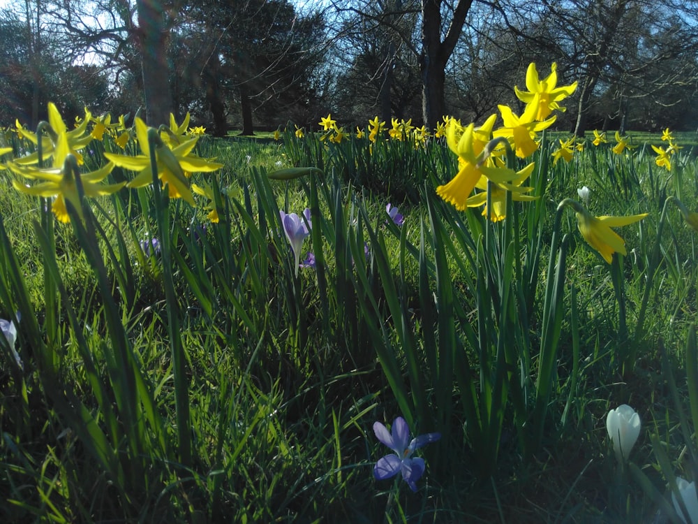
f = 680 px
| the purple crocus at column 401, row 452 aperture needed | 5.1 centimetres |
| farther from camera (the purple crocus at column 401, row 452 vs the green flower stem at column 173, row 309) | the purple crocus |
| estimated 3D distance, the white crocus at column 622, row 430 to the green flower stem at column 173, row 309 | 32.0 centimetres |
